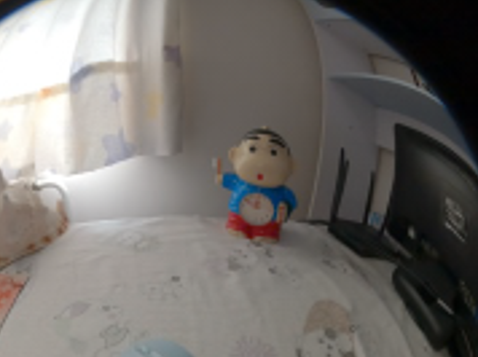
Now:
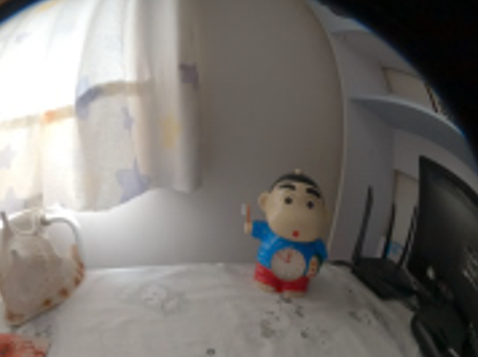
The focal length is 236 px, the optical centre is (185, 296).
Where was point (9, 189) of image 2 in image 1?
[4, 159]
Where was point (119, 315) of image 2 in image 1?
[94, 253]
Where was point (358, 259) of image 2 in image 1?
[334, 218]
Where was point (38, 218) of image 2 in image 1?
[30, 184]
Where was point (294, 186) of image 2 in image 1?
[258, 137]
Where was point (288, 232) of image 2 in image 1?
[253, 176]
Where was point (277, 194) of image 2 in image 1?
[244, 146]
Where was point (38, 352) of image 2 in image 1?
[17, 285]
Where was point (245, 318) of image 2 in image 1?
[213, 255]
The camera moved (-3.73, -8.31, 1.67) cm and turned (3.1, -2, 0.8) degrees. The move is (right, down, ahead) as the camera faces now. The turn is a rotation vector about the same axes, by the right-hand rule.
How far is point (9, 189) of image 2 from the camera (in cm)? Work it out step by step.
Same point in image 1: (4, 159)
Lens distortion: too large to triangulate
Estimated depth: about 50.2 cm
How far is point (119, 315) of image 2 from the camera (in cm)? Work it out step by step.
Same point in image 1: (94, 253)
Lens distortion: too large to triangulate
Estimated depth: about 37.6 cm
